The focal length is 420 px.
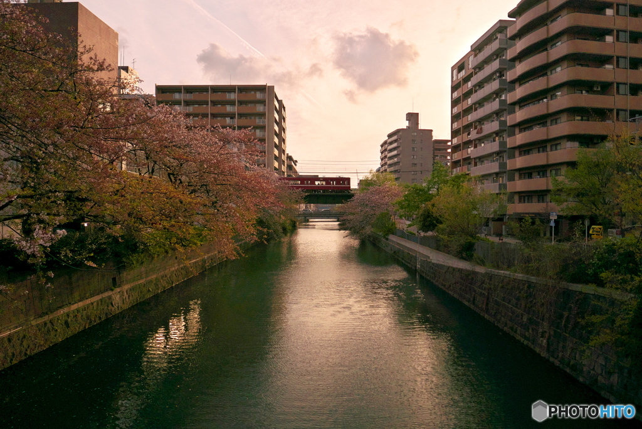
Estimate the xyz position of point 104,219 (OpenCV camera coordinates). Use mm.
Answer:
(-7163, 156, 13828)

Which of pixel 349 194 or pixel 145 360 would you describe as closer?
pixel 145 360

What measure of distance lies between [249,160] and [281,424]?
17.0m

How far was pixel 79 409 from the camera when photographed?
898 cm

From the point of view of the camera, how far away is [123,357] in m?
12.1

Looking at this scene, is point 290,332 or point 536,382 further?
point 290,332

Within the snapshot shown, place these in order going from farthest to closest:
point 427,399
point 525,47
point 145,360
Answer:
1. point 525,47
2. point 145,360
3. point 427,399

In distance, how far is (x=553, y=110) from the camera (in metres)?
34.8

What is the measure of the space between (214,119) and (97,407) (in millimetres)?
66460

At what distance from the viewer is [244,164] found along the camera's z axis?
26.2 meters

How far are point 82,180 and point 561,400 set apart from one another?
13.3 metres

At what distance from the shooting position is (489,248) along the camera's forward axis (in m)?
18.2

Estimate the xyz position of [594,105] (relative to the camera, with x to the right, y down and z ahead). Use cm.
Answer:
(2173, -871, 3328)

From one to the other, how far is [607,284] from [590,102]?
1189 inches

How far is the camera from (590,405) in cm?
895

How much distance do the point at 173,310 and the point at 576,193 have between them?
26550 mm

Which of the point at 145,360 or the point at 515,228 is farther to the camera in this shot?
the point at 515,228

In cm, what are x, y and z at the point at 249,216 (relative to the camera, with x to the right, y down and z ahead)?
(-357, 8, 2100)

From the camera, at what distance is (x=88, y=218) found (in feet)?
44.8

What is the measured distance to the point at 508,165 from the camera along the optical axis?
41062 millimetres

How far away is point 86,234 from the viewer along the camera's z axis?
50.1 feet

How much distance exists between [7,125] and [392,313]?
14.0 meters

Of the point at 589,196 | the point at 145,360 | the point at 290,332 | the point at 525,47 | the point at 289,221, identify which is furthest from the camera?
the point at 289,221
